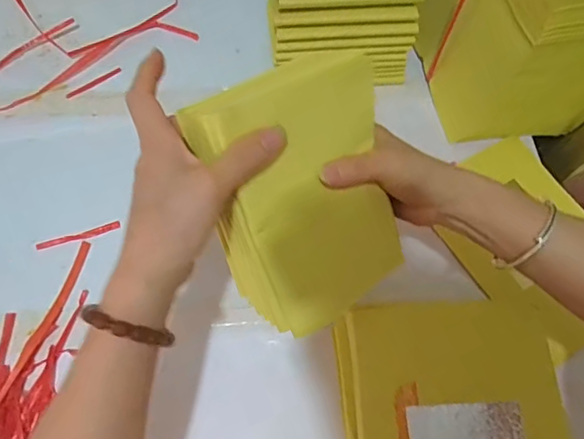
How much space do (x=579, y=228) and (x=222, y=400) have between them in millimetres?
335

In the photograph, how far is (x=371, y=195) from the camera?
350mm

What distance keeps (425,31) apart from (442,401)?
0.451m

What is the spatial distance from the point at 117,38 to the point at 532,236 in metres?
0.550

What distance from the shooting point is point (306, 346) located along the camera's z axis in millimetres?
475

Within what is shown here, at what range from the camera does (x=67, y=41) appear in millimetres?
625

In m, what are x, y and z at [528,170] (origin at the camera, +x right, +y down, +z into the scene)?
(0.274, -0.057, 0.560)

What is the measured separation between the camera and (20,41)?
0.628 meters

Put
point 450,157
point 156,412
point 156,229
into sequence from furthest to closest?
point 450,157
point 156,412
point 156,229

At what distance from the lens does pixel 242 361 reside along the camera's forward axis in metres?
0.470

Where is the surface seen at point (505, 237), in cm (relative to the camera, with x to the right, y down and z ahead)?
(14.8, 1.3, 33.6)

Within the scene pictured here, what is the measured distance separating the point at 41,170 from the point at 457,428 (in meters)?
0.482

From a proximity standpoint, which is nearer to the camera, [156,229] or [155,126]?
[156,229]

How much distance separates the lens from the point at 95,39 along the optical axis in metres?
0.635

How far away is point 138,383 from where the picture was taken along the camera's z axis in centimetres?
26.6

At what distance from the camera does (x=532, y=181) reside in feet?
1.838

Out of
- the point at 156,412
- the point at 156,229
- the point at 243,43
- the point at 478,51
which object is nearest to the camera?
the point at 156,229

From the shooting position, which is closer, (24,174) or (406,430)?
(406,430)

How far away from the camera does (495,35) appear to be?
48.8 cm

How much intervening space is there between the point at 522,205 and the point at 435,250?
0.180 metres

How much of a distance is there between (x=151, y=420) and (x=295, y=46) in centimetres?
41.4

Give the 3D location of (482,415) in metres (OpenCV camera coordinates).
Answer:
(0.148, 0.152, 0.375)

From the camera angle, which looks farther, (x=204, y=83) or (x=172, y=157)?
(x=204, y=83)
